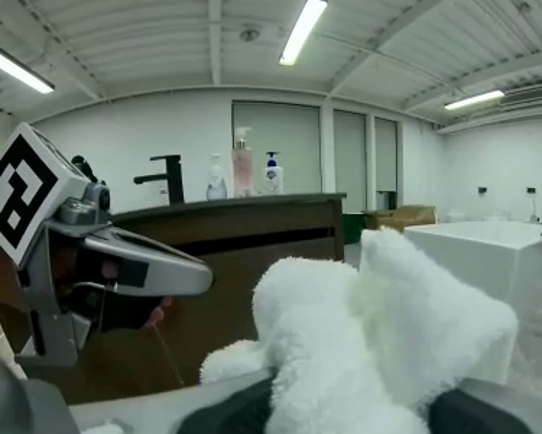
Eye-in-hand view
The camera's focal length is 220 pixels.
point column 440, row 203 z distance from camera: 4.44m
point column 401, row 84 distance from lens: 3.36m
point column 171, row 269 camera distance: 0.18m
